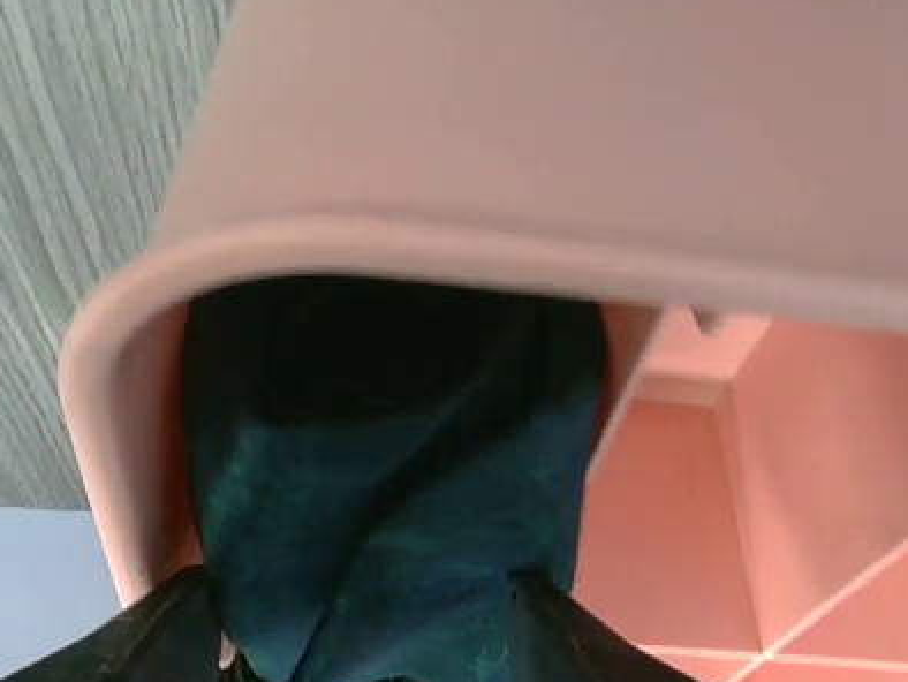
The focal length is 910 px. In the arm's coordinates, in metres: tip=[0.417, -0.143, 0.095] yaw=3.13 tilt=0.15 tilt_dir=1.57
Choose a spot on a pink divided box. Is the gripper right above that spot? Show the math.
Pink divided box: pixel (600, 125)
Going straight down, the gripper lands at: (355, 577)
Offset right in the image: about 0.023 m
Offset up in the image: about 0.084 m
Image right, in the arm's axes = (cos(yaw), sin(yaw)) = (cos(3.13), sin(3.13)) = (-1.000, 0.012)
Image up, in the arm's axes = (-sin(yaw), cos(yaw)) = (-0.012, -1.000)
Move = offset right * image right + offset up * image up = 0.023 * (-1.000, 0.012) + 0.084 * (-0.012, -1.000) = (-0.024, -0.084) m
New position = tip + move = (0.417, -0.143) + (-0.024, -0.084) = (0.393, -0.227) m
Length of the move = sqrt((-0.024)^2 + (-0.084)^2) = 0.087 m
Lined up (within 0.02 m)? 0.087 >= 0.02, so no
